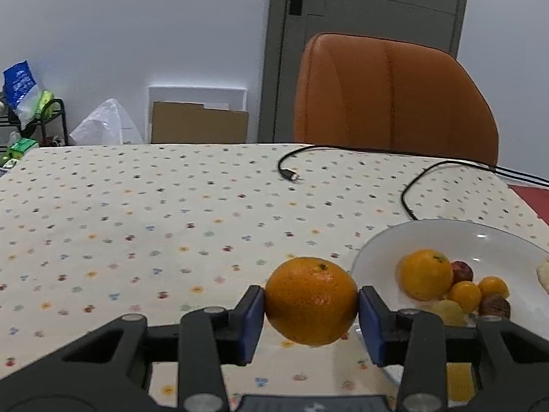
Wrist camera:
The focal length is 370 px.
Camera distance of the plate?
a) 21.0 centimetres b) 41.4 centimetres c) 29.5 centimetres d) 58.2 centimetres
c
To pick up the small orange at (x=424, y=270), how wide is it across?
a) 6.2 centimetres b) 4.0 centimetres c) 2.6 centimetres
b
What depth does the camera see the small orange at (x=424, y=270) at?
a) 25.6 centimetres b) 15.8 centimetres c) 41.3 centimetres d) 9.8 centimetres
a
